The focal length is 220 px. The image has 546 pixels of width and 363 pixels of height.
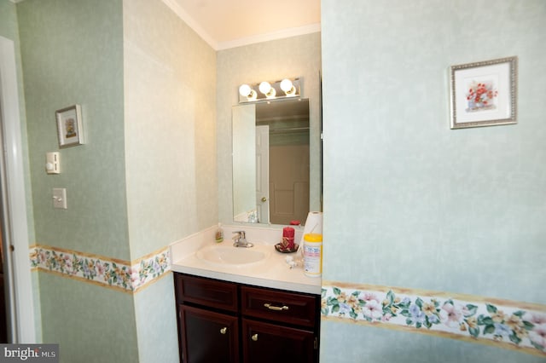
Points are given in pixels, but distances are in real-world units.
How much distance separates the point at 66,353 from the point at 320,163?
2.01 m

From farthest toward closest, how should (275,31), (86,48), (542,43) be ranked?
1. (275,31)
2. (86,48)
3. (542,43)

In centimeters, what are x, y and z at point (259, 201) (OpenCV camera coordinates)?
(-10, 16, 172)

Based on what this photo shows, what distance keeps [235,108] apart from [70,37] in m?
0.99

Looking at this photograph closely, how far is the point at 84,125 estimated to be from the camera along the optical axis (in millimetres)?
1192

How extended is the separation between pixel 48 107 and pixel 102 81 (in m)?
0.48

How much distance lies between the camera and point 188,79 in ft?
4.87

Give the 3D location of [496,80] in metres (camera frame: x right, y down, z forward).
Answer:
(0.74, -0.33, 0.73)

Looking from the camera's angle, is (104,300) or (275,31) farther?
(275,31)

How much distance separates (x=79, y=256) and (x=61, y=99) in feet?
2.96

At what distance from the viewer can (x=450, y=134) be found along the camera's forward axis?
78cm

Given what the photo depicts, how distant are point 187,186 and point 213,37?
3.79 ft

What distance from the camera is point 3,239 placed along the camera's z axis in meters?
1.33

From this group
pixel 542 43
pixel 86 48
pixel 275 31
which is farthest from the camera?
pixel 275 31

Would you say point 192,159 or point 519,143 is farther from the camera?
point 192,159

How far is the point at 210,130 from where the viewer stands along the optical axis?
1730 millimetres

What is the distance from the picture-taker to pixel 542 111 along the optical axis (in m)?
0.70

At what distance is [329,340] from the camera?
941 millimetres

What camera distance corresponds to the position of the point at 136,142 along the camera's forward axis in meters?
1.13

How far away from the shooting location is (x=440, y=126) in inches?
30.9

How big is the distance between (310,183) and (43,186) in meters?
1.69

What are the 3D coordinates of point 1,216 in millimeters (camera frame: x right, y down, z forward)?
(-1651, 215, 1339)

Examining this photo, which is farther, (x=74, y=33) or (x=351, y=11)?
(x=74, y=33)
